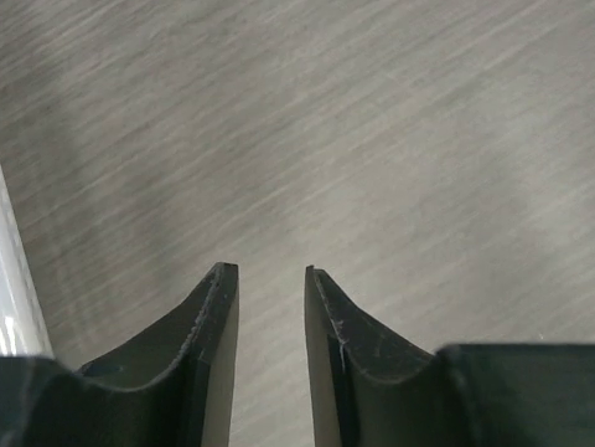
What's the spatial distance between the point at (554, 260) and the point at (548, 212)? (in mm)
28

What is the depth value of the point at (548, 212)? (in mm)
270

Taking 100 mm as the threshold, is the point at (166, 179) beyond it from the camera? Yes or no?
Yes

Which one is deeper in the image, the point at (118, 194) or the point at (5, 275)?
point at (118, 194)

Work out how far the point at (451, 364) is from the camera's viewpoint. (in mm)
37

What's the depth to the point at (554, 260)? (in mm)
276

